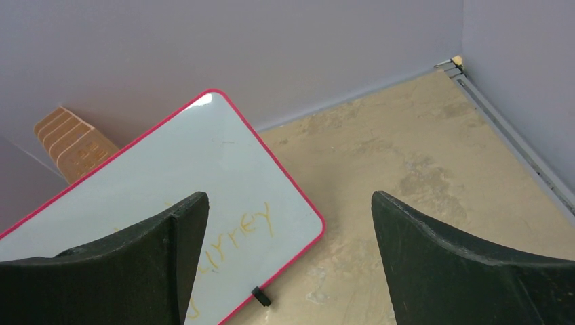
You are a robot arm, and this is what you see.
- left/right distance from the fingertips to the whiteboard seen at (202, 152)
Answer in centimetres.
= left by 13.7
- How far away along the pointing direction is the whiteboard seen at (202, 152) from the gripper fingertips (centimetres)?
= 22.0
